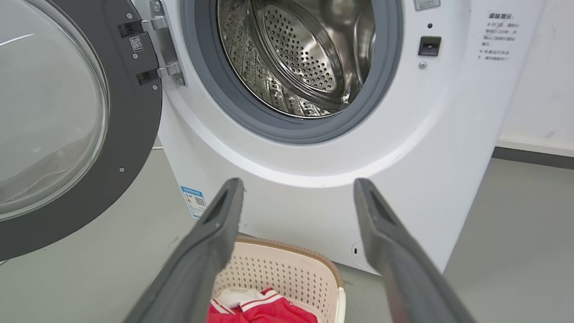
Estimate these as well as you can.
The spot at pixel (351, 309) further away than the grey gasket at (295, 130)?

yes

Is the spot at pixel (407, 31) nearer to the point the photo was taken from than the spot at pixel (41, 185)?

yes

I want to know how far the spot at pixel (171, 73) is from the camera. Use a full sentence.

The spot at pixel (171, 73) has a depth from the camera of 50.5 cm.

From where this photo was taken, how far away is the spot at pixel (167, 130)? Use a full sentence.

The spot at pixel (167, 130) sits 60.0 cm from the camera.

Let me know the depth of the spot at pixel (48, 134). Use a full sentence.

The depth at the spot at pixel (48, 134) is 38.7 cm.

